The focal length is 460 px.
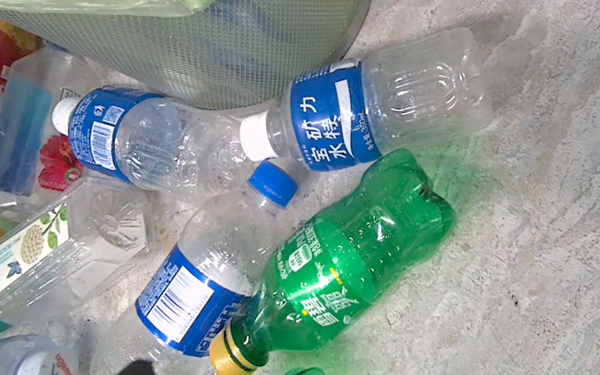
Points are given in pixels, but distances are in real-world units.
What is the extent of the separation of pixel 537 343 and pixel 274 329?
149 millimetres

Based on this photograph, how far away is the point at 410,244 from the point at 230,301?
0.391 feet

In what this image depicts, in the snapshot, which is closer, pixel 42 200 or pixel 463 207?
pixel 463 207

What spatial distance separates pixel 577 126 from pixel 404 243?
0.435ft

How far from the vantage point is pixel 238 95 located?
0.342 meters

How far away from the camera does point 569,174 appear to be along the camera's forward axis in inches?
10.35

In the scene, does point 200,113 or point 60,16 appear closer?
point 60,16

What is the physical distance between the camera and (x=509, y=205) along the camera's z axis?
0.276m

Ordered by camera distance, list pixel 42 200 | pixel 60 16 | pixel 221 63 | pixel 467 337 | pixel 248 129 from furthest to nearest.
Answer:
1. pixel 42 200
2. pixel 248 129
3. pixel 221 63
4. pixel 467 337
5. pixel 60 16

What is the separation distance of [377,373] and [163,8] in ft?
0.747

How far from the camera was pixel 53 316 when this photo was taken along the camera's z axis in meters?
0.399

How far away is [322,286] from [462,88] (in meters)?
0.128

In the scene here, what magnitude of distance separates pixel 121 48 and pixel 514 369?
28.0cm

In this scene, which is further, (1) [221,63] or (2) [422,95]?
(1) [221,63]

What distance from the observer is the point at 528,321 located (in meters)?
0.262

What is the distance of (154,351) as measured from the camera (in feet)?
1.221

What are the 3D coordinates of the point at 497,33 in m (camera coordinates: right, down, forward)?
(0.139, -0.101, 0.298)

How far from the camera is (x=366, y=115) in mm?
270

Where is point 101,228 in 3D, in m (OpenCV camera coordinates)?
(-0.128, 0.022, 0.347)

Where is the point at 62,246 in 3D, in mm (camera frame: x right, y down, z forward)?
(-147, 32, 339)

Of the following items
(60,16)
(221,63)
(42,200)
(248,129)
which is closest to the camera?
(60,16)

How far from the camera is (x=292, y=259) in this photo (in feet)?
0.887

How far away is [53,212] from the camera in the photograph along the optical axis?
1.150ft
